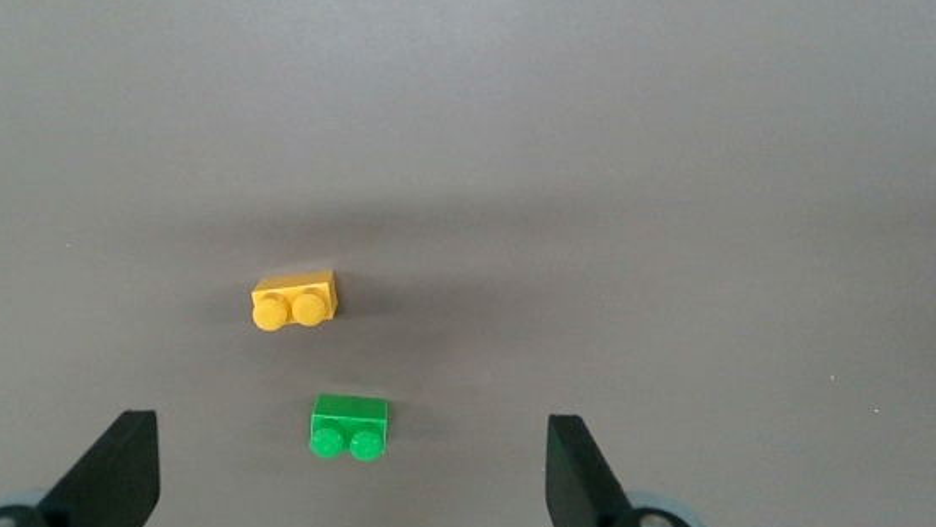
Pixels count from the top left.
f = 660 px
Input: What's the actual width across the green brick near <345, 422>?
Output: The physical width of the green brick near <345, 422> comes out to 0.042 m.
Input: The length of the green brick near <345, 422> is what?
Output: The true length of the green brick near <345, 422>, not its pixel size, is 0.061 m.
